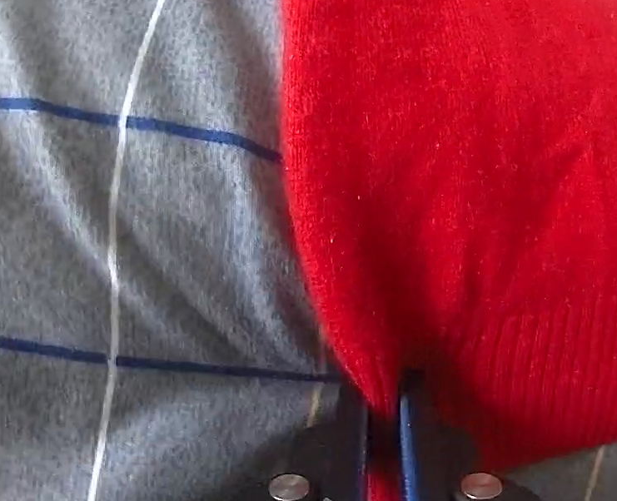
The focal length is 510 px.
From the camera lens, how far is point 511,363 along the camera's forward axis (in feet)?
0.359

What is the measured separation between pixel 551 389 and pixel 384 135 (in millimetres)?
73

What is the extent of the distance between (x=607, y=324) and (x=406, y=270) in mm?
59

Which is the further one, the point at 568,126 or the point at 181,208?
the point at 568,126

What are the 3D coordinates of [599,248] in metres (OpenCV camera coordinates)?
(0.074, -0.001, 0.116)

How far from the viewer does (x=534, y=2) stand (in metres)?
0.136

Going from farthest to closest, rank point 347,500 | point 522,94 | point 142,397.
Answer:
point 522,94
point 142,397
point 347,500

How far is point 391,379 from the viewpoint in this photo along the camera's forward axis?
102 millimetres

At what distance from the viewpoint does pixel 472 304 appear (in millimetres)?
107

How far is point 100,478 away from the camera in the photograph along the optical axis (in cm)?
9.2

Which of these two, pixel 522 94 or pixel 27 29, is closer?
pixel 27 29

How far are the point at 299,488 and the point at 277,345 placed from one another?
3.1 cm

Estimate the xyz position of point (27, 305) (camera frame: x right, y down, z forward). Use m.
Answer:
(-0.057, 0.011, 0.092)

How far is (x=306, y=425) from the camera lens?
0.102 metres

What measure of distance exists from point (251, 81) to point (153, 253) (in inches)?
1.63

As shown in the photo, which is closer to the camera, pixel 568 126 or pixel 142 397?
pixel 142 397

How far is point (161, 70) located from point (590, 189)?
108 mm

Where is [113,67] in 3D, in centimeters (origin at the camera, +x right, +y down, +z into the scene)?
(-4.2, -3.8, 9.9)

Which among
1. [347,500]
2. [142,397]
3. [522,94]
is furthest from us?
[522,94]

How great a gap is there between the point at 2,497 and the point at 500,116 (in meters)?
0.142

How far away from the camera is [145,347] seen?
0.096 meters

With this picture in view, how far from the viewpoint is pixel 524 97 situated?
118mm

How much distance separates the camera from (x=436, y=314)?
0.346ft
